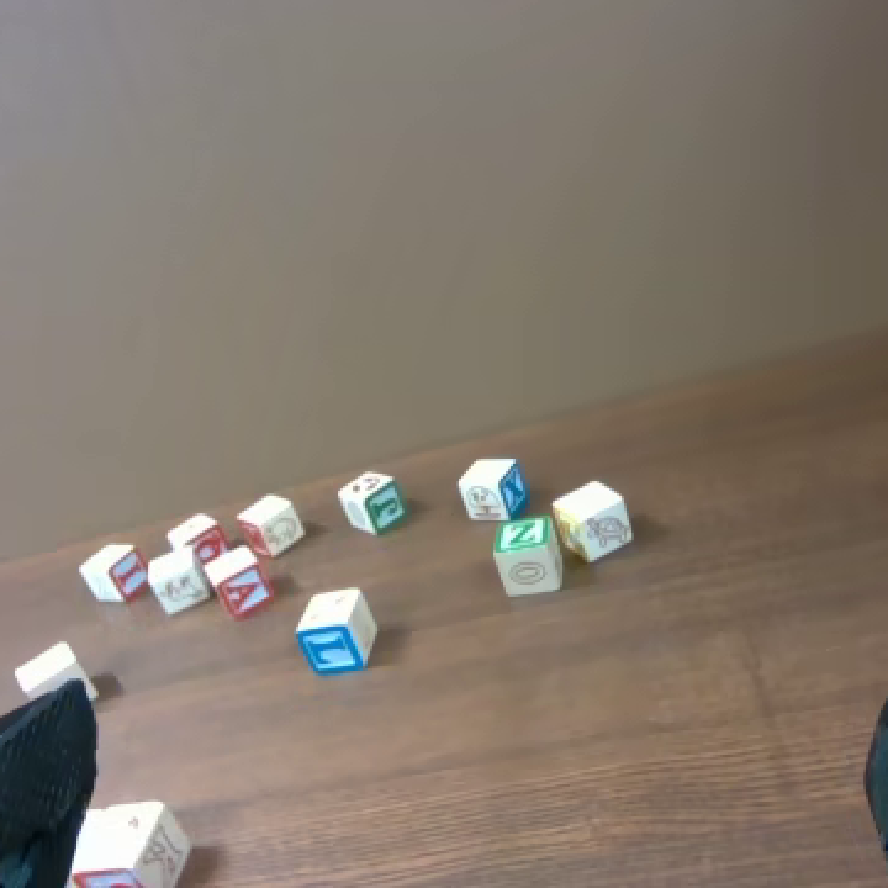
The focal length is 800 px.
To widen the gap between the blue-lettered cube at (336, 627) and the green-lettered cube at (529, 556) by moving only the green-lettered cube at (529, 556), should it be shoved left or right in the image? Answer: Right.
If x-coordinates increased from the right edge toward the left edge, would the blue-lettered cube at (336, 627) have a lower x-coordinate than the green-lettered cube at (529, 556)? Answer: No.
